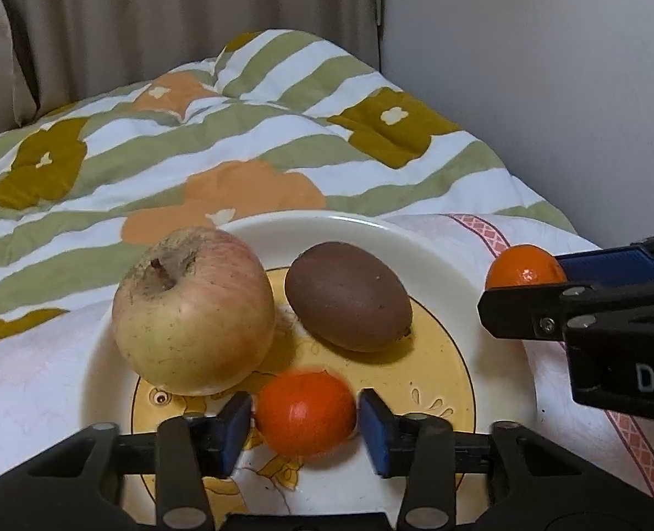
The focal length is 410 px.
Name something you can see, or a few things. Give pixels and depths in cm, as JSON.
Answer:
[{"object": "brown kiwi", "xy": [348, 300], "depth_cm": 18.4}, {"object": "blurred mandarin", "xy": [306, 413], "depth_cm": 13.8}, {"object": "cream plate", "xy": [433, 285], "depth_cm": 21.2}, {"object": "apple", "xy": [193, 311], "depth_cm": 14.8}, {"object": "wall", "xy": [587, 90], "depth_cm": 59.5}]

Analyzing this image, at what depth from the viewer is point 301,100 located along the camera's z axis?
833 millimetres

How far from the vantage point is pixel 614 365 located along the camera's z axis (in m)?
0.07

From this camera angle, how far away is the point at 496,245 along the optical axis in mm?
260

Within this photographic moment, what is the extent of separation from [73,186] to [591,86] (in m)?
0.95

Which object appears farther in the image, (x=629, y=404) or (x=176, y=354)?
(x=176, y=354)

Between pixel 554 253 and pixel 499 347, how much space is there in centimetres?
11.5

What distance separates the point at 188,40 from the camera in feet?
3.40

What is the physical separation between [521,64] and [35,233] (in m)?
0.98

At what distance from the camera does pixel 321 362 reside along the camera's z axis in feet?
0.65

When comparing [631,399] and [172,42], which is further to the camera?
[172,42]

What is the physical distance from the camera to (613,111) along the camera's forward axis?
55.8 centimetres

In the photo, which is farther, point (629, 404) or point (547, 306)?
point (547, 306)

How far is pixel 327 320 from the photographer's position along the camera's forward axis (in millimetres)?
186

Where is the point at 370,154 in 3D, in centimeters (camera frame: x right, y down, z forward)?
(7.3, -18.6, 66.7)

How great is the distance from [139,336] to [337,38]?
132.3 cm

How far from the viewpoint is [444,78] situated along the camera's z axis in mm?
995

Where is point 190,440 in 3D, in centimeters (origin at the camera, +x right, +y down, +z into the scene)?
(-3.3, 4.2, 8.9)
